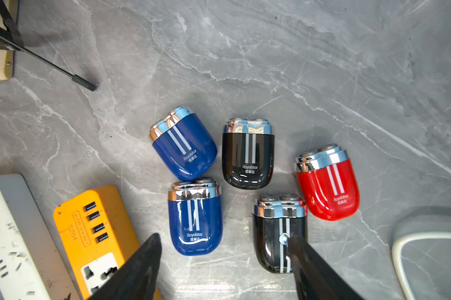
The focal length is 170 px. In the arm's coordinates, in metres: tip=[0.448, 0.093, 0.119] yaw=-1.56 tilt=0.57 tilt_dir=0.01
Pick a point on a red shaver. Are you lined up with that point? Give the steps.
Red shaver: at (326, 178)
Where the gripper would land: (226, 202)
Error right in the image ≈ 0.100 m
Error up in the image ≈ 0.029 m
Image right, in the arm's axes = (cos(yaw), sin(yaw)) = (cos(-1.56), sin(-1.56)) = (0.011, -1.000)
Image up, in the arm's axes = (-sin(yaw), cos(yaw)) = (1.000, 0.011)
Move = error right × image right + error up × image up = 0.100 × (0.011, -1.000) + 0.029 × (1.000, 0.011) = (0.030, -0.100) m
Target = tip + move = (0.448, 0.093) + (0.030, -0.100) = (0.478, -0.007) m
Length of the move = √(0.030² + (-0.100)²) = 0.104 m
Lined up (within 0.02 m)? 0.104 ≥ 0.02, so no
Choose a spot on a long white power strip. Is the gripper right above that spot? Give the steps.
Long white power strip: at (31, 275)
Where the gripper would land: (226, 202)
Error right in the image ≈ -0.197 m
Error up in the image ≈ -0.064 m
Image right, in the arm's axes = (cos(yaw), sin(yaw)) = (cos(-1.56), sin(-1.56)) = (0.011, -1.000)
Image up, in the arm's axes = (-sin(yaw), cos(yaw)) = (1.000, 0.011)
Move = error right × image right + error up × image up = -0.197 × (0.011, -1.000) + (-0.064) × (1.000, 0.011) = (-0.066, 0.196) m
Target = tip + move = (0.448, 0.093) + (-0.066, 0.196) = (0.382, 0.289) m
Length of the move = √((-0.066)² + 0.196²) = 0.207 m
Lined up (within 0.02 m)? 0.207 ≥ 0.02, so no
